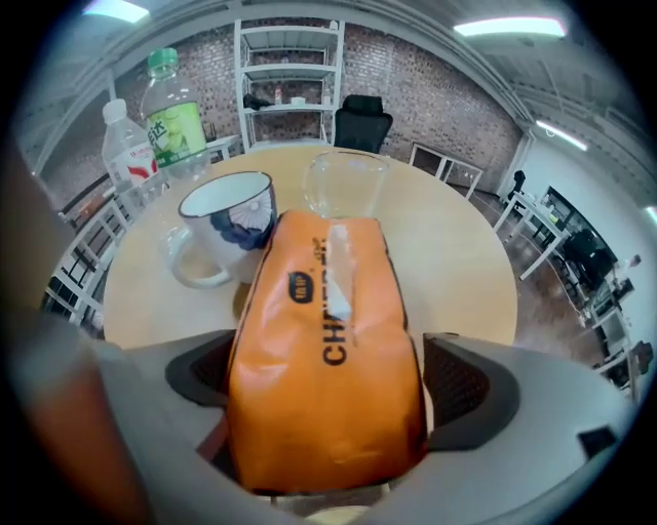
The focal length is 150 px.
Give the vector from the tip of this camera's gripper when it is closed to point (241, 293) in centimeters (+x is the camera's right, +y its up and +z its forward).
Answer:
(-7.4, 1.8, 2.6)

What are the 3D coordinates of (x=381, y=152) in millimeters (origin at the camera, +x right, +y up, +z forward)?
(872, 1714, 2185)

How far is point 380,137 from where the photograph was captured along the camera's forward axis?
1.058 meters

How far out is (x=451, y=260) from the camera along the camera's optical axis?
0.582 ft

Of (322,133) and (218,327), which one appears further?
(322,133)

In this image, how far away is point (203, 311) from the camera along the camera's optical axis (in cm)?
11.6

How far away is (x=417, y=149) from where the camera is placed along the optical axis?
2.209m

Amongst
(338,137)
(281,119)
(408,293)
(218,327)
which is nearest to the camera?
(218,327)

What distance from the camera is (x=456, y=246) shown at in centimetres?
19.9

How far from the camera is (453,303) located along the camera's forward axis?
135 millimetres

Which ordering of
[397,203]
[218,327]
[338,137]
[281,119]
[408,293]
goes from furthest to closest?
[281,119], [338,137], [397,203], [408,293], [218,327]

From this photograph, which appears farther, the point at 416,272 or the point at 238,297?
the point at 416,272

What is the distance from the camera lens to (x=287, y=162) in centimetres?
43.1

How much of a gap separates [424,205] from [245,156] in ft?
2.172

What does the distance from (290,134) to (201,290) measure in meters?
2.406

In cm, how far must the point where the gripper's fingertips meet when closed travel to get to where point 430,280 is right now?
13.4

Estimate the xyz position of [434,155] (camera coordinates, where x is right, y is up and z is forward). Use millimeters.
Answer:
(2048, 1949, 2306)

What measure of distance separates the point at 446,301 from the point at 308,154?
0.608m

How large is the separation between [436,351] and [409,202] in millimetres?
279

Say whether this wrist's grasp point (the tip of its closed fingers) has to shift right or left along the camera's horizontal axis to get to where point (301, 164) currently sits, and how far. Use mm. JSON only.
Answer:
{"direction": "left", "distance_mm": 74}

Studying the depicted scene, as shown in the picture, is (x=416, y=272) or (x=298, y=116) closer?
(x=416, y=272)

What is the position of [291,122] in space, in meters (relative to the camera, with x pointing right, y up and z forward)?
(-0.498, 1.795, 1.653)

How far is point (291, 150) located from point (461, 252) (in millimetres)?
687

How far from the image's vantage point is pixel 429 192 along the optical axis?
0.343 metres

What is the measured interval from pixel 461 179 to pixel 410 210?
4.258m

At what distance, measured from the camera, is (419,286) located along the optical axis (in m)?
0.149
